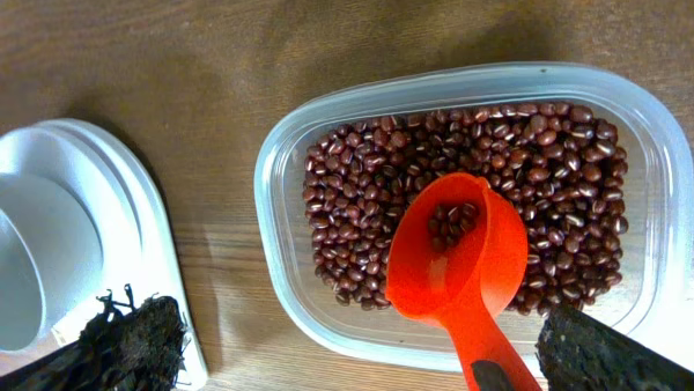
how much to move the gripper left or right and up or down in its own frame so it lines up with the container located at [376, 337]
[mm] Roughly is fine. Right by 4 millimetres; down by 63 millimetres
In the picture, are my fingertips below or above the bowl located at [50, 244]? Below
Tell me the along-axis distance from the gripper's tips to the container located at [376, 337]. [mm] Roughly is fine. 53 millimetres
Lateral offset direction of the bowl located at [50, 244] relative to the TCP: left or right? Left
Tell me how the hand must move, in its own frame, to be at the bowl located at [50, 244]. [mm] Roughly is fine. Left by 187 millimetres; down by 53 millimetres; forward by 110 millimetres
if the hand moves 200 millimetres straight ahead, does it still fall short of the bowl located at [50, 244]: No
